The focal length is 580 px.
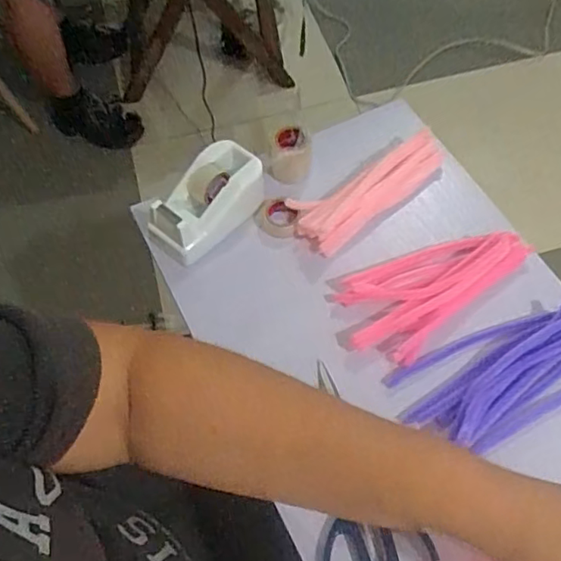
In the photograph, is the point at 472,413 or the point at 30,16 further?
the point at 30,16

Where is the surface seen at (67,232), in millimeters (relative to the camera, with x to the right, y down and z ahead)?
(-478, -106, 1304)

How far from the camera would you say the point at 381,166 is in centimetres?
48.8

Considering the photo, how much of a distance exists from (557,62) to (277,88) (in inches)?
31.49

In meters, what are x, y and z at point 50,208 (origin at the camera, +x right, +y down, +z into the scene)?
(-0.515, -0.158, 1.305)

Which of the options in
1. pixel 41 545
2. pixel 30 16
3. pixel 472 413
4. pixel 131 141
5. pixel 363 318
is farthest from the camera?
pixel 131 141

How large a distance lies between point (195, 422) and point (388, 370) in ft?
0.568

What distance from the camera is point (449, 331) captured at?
43.4cm

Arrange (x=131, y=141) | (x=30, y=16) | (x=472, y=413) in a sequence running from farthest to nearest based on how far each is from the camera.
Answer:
(x=131, y=141)
(x=30, y=16)
(x=472, y=413)

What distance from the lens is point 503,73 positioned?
1.645 metres

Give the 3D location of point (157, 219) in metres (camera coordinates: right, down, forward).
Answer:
(-0.097, -0.047, 0.461)

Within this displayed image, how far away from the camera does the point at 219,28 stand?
63.76 inches

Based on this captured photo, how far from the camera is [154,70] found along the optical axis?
1.422 metres

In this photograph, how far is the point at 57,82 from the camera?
55.85 inches

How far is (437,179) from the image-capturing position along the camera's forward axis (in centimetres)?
50.9

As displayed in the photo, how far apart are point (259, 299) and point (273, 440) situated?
0.178 metres

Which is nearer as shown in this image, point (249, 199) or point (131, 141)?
point (249, 199)

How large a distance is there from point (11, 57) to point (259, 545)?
1.253 m

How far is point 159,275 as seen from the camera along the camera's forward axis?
0.462 meters

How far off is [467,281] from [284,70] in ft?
4.178

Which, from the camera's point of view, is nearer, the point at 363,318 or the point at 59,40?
the point at 363,318

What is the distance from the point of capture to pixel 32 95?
140.7 centimetres

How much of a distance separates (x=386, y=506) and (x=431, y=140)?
331mm
